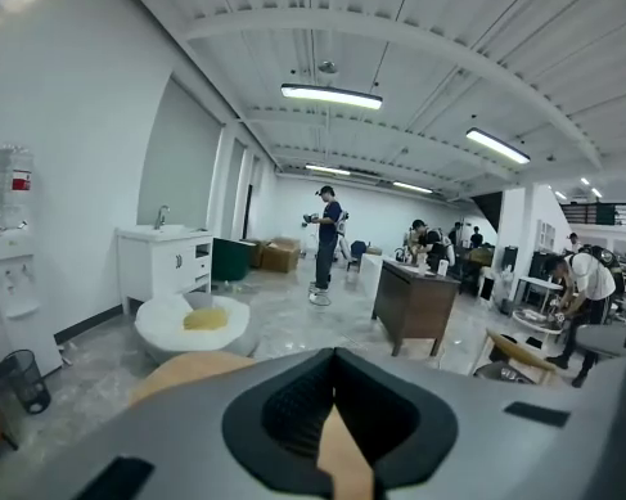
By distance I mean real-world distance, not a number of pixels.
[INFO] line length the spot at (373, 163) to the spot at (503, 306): 4.19 m
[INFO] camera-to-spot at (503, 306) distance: 2.66 m
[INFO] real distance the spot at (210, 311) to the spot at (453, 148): 4.27 m
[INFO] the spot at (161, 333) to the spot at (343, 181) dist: 4.42 m
